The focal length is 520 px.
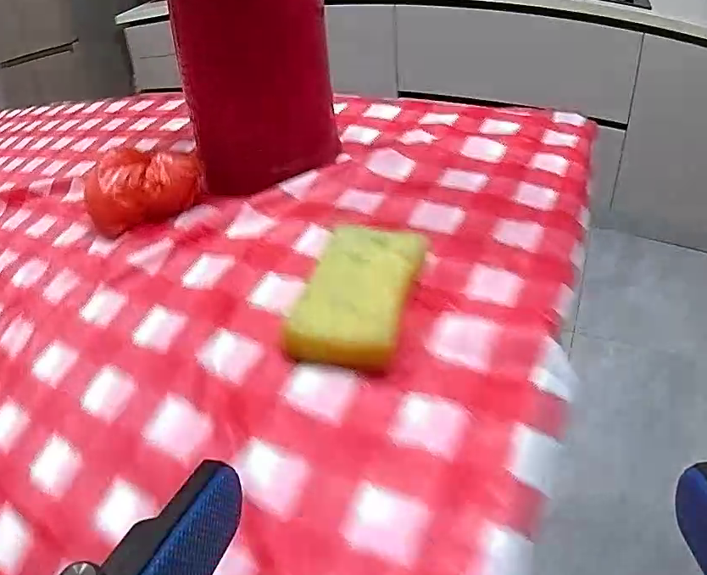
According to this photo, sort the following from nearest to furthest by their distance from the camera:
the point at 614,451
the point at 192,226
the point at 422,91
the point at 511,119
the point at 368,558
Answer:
1. the point at 368,558
2. the point at 192,226
3. the point at 511,119
4. the point at 614,451
5. the point at 422,91

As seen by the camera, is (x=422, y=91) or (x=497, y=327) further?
(x=422, y=91)

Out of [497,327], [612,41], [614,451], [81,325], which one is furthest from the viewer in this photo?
[612,41]

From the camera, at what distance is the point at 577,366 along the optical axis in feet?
4.252

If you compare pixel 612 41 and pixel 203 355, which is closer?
pixel 203 355

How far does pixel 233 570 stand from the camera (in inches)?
7.83

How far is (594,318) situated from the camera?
141.3 centimetres

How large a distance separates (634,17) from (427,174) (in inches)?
50.02

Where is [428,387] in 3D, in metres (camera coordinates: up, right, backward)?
(-0.052, 0.038, -0.262)

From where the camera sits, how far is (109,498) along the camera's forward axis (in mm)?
234

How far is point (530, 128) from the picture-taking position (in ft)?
1.546

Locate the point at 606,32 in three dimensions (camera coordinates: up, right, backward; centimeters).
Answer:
(76.3, 69.8, -125.6)

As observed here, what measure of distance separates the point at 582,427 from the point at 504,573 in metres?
1.114

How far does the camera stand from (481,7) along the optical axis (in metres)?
1.408

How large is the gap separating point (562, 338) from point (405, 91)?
1.579 metres

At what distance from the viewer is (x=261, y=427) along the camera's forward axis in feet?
0.841

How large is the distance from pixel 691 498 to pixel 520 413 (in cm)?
16.0

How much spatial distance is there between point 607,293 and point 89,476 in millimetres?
1553

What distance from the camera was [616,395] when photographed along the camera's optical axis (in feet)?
3.960

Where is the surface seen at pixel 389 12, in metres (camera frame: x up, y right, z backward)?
(0.886, 0.080, -1.512)

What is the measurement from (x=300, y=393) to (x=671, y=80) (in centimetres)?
152.4

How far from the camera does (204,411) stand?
26.8 cm

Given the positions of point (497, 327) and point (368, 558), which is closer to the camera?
point (368, 558)
